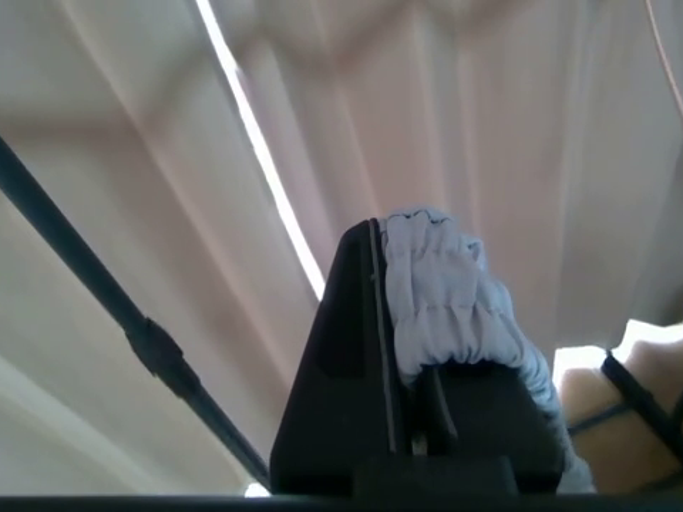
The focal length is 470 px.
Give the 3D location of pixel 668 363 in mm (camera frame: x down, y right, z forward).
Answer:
(252, 765, 1068)

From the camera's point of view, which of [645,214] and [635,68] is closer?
[635,68]

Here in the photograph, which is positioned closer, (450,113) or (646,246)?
(450,113)

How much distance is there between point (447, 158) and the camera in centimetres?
59.2

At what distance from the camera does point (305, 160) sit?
509mm

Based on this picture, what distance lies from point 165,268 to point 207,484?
591 mm

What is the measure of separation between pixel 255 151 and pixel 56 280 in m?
0.305

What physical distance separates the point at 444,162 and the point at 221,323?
40.0 cm

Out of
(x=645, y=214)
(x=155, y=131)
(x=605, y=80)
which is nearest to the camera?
(x=155, y=131)

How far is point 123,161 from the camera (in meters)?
0.509

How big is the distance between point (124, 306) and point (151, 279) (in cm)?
24.7

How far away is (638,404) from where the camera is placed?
1.023 metres

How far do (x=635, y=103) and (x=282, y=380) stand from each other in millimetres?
723

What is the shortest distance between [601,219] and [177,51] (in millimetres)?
716

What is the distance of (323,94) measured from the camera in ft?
1.735

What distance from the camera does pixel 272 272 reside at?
0.643 meters

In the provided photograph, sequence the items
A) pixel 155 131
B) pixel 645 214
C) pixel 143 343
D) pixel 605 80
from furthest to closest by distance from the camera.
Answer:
pixel 645 214
pixel 605 80
pixel 155 131
pixel 143 343

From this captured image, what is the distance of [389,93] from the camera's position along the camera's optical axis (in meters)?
0.530

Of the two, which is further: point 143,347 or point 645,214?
point 645,214

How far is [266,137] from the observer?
19.16 inches

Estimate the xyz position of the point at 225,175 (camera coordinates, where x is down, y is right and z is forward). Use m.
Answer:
(-0.091, -0.130, 0.527)

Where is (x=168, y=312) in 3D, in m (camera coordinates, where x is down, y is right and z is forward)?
(0.075, -0.235, 0.640)

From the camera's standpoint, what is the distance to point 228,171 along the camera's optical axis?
0.521 metres
